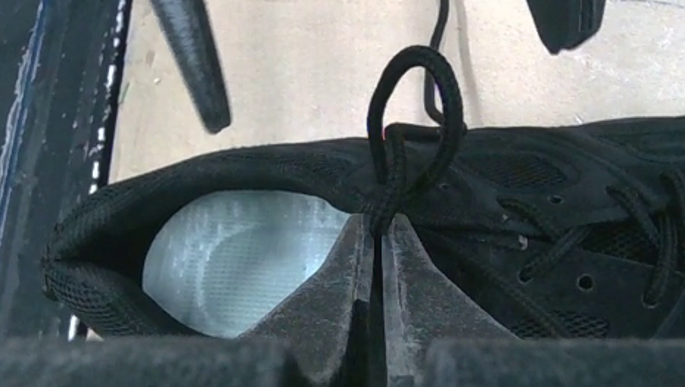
Find the depth of point <33, 193>.
[1] 76.1cm
[2] 16.6cm
[3] 35.5cm
[4] 7.7cm
Answer: 3
Which of these is closer to the viewer: point <635, 284> or point <226, 262>?
[1] point <226, 262>
[2] point <635, 284>
Answer: 2
Point <31, 330> or point <657, 189>, which one's closer?
[1] point <657, 189>
[2] point <31, 330>
Answer: 1
Is the distance from the camera to point <640, 331> smaller than the distance from the camera to point <183, 47>?
[1] No
[2] Yes
Answer: 1
Checking: how far is point <640, 331> from point <183, 47>?
[1] 11.9cm
[2] 6.4cm
[3] 3.4cm
Answer: 1
